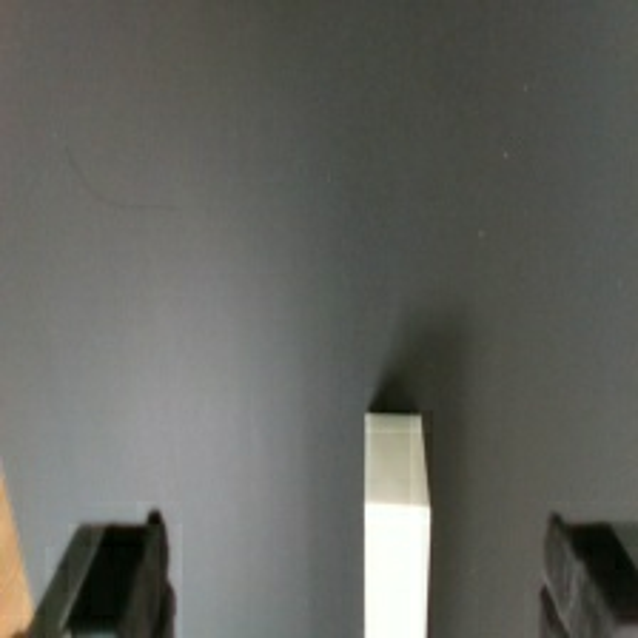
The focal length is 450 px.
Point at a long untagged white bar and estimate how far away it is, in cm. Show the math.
Pixel: (397, 494)
Endpoints: (365, 525), (428, 525)
Size in pixels = 428 - 365 = 63 px
Real size ≈ 2.0 cm
Depth = focal length × real size / size in pixels = 450 × 2.0 / 63 = 14.3 cm
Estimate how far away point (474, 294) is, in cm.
15.4
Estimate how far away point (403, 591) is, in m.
0.152
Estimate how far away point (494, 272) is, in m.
0.152
